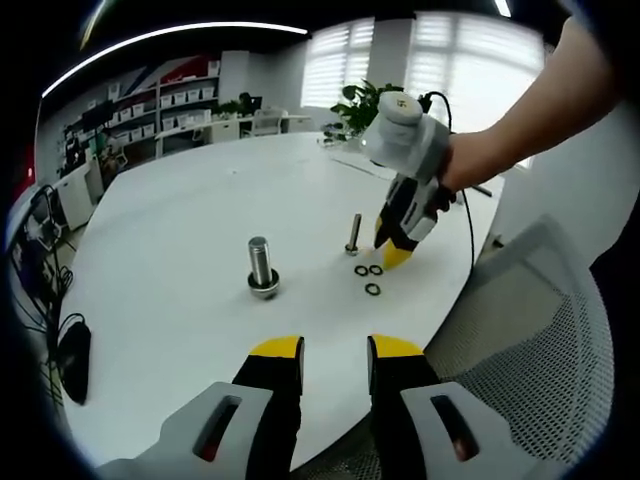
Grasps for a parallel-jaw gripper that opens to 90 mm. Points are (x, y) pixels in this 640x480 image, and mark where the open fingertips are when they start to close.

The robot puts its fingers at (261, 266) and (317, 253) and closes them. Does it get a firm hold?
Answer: No

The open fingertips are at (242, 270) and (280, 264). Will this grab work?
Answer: Yes

